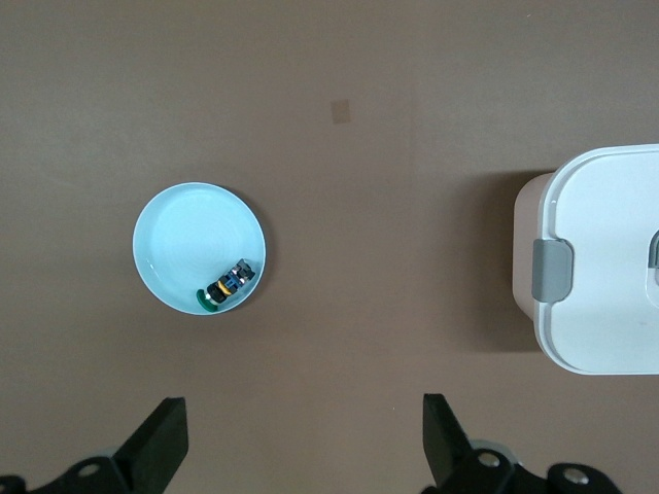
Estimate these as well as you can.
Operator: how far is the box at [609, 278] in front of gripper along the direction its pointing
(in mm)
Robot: Roughly 235 mm.
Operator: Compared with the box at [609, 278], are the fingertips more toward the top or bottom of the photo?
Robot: Bottom.
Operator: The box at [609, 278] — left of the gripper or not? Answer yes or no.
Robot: No.
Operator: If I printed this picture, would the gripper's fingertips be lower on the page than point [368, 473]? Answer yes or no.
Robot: No.
